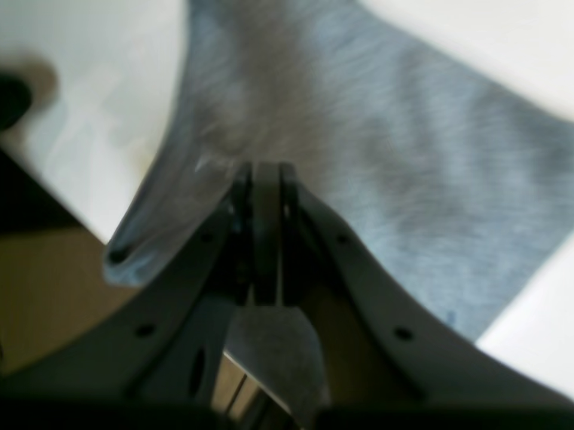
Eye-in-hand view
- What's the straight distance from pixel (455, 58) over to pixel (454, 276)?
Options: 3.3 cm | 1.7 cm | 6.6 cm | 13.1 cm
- 13.1 cm
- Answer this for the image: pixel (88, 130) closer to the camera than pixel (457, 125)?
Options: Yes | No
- No
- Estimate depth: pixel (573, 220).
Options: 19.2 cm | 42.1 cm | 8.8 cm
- 19.2 cm
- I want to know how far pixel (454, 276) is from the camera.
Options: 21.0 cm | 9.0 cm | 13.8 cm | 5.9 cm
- 21.0 cm
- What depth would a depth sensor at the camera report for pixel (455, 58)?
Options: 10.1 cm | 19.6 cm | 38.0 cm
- 19.6 cm
